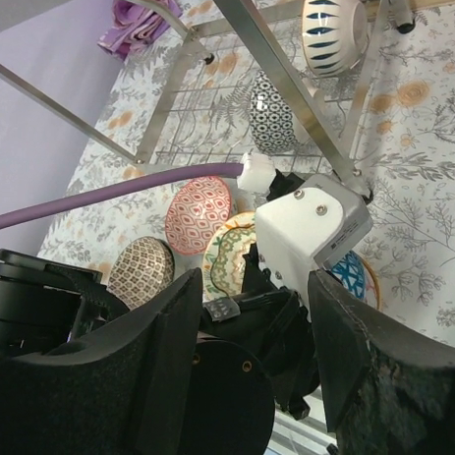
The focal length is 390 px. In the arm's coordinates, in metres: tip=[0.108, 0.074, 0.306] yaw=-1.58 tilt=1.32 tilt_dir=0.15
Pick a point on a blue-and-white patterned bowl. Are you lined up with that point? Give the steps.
Blue-and-white patterned bowl: at (333, 13)
Where the gripper would land if lowered vertically: (414, 341)
Error right in the image ≈ -0.012 m
Error up in the image ≈ 0.350 m
Image right, in the arm's axes = (cos(yaw), sin(yaw)) = (cos(-1.58), sin(-1.58)) = (-0.009, -1.000)
Image up, in the arm's axes = (-sin(yaw), cos(yaw)) = (1.000, -0.009)
Move = error right × image right + error up × image up = -0.012 × (-0.009, -1.000) + 0.350 × (1.000, -0.009) = (0.350, 0.009) m
New position = tip + move = (0.108, 0.074) + (0.350, 0.009) = (0.458, 0.083) m
Distance to move = √(0.350² + 0.009²) = 0.350 m
Lined up (within 0.02 m)? 0.350 ≥ 0.02, so no
